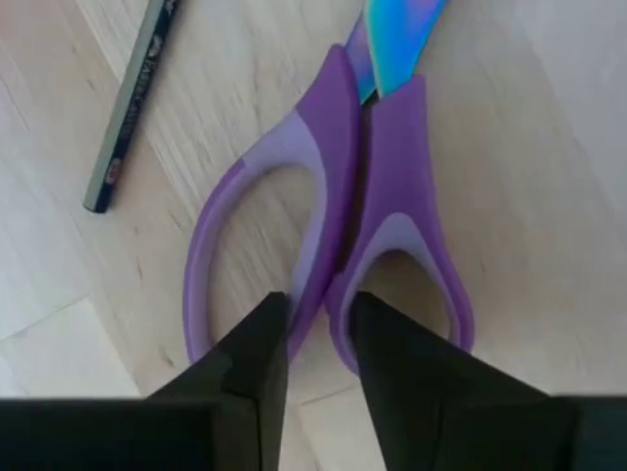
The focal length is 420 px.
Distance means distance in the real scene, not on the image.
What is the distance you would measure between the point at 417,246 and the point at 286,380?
1.61 inches

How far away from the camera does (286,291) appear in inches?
4.35

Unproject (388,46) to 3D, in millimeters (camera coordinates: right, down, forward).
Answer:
(15, -39, 88)

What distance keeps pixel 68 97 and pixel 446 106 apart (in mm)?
101

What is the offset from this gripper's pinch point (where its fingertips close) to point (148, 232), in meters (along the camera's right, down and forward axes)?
(-0.049, -0.021, 0.008)

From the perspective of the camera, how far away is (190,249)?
0.372ft

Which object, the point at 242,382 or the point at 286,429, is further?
the point at 286,429

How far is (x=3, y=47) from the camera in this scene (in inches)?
4.57

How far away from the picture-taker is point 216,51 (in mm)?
103

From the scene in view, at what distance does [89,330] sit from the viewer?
0.13m

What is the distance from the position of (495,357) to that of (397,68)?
2.75 inches

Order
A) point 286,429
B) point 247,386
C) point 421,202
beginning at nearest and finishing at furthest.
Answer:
1. point 247,386
2. point 421,202
3. point 286,429

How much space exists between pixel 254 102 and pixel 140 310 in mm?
69

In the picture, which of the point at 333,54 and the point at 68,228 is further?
the point at 68,228

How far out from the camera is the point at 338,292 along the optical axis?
0.335ft

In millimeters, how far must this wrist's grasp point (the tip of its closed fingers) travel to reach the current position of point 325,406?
27

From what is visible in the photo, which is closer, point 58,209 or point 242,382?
point 242,382

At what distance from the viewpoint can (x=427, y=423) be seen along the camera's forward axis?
2.55 inches

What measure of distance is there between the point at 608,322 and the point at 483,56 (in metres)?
0.06

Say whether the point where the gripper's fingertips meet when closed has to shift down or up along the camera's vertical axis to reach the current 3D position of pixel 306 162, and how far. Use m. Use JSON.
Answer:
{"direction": "up", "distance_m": 0.037}

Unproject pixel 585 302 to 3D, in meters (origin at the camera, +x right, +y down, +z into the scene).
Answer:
(0.060, 0.015, 0.097)

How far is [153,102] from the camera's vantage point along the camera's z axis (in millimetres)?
110

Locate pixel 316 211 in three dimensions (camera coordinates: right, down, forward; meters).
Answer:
(0.001, -0.006, 0.101)

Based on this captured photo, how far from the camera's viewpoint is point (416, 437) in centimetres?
6.9

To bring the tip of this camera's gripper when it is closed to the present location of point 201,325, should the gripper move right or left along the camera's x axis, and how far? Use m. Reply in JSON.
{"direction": "left", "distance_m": 0.034}

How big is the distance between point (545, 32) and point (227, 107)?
0.07 m

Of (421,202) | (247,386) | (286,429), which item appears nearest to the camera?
(247,386)
